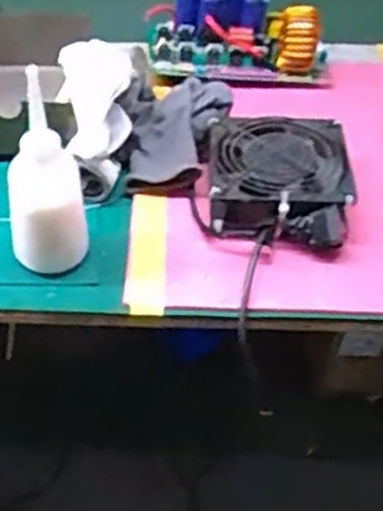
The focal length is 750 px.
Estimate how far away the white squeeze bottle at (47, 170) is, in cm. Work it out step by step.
Opposite edges: (33, 65), (54, 276)
Physical span ≈ 16.7 cm
Span in pixels = sqrt((54 - 33)^2 + (276 - 65)^2) = 212 px
Distance from the camera = focal length * physical span / span in pixels = 750 * 16.7 / 212 = 59.1 cm
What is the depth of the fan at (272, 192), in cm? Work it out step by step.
Opposite edges: (208, 186), (355, 187)
Physical span ≈ 13.0 cm
Span in pixels = sqrt((355 - 208)^2 + (187 - 186)^2) = 147 px
Distance from the camera = focal length * physical span / span in pixels = 750 * 13.0 / 147 = 66.3 cm
